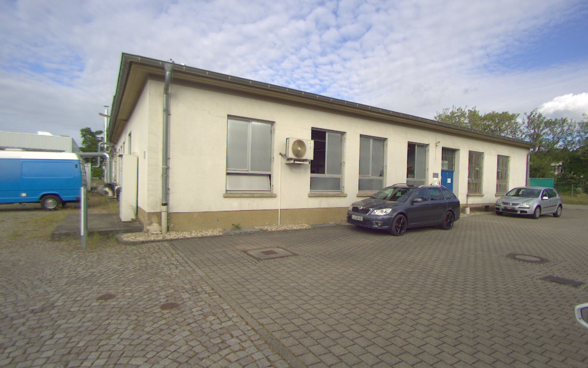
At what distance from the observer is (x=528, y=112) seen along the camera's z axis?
4372 centimetres

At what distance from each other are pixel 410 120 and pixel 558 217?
779 cm

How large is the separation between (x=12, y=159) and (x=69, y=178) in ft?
6.56

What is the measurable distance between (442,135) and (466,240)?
26.6ft

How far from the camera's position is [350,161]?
1168 cm

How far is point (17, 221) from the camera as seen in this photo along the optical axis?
9.73 metres

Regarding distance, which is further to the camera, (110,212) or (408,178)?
(408,178)

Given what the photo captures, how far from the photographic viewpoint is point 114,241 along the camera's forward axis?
7014mm

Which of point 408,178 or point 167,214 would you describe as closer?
point 167,214

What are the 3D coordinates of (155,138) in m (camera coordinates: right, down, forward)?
(-3.59, -1.15, 7.92)

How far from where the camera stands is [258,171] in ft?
32.3

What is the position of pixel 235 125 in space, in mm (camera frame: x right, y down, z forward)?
(-1788, -1712, 9269)

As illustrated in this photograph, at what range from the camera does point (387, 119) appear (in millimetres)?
12738

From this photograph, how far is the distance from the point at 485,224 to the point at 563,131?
41.9 m

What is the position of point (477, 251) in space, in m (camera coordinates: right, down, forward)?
(4.31, 1.51, 7.06)

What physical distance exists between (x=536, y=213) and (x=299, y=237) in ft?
45.2

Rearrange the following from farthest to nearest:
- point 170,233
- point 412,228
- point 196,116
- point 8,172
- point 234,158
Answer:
1. point 8,172
2. point 412,228
3. point 234,158
4. point 196,116
5. point 170,233

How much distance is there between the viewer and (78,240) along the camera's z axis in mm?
6972

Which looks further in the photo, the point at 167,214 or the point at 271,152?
the point at 271,152

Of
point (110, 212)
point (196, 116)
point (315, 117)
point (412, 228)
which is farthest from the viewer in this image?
point (110, 212)

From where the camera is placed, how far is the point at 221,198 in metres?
8.92

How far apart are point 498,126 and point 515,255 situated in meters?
51.4

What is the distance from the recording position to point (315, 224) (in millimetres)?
9768
